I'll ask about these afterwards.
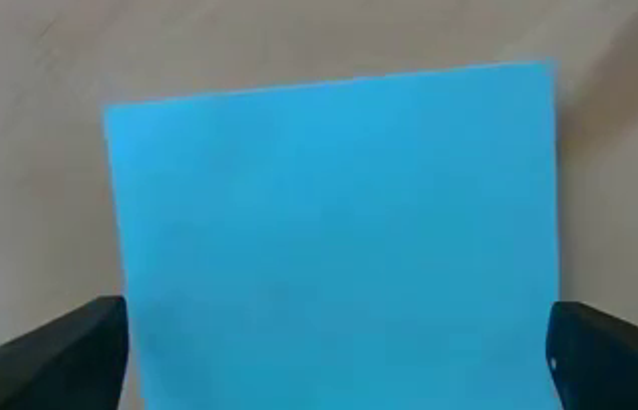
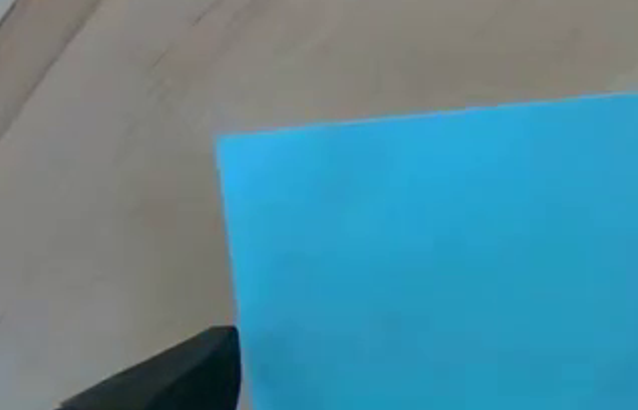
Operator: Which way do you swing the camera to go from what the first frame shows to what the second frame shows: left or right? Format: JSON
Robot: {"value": "left"}
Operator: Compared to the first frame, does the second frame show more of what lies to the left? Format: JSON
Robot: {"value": "yes"}
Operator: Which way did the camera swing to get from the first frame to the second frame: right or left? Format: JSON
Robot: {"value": "left"}
